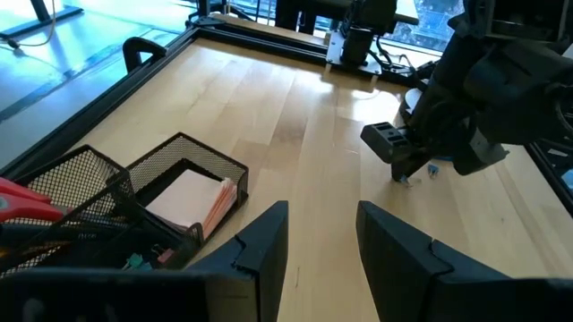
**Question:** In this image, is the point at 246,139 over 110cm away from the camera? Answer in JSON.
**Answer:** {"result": false}

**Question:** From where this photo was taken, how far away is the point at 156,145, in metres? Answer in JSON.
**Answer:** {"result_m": 0.392}

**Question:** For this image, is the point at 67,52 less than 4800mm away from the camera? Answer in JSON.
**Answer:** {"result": true}

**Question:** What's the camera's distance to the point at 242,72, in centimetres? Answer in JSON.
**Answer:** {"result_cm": 57.3}

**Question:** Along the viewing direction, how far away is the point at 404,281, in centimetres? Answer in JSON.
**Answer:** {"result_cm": 6.7}

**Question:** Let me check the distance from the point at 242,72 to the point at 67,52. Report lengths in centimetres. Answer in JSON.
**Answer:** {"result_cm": 221.6}

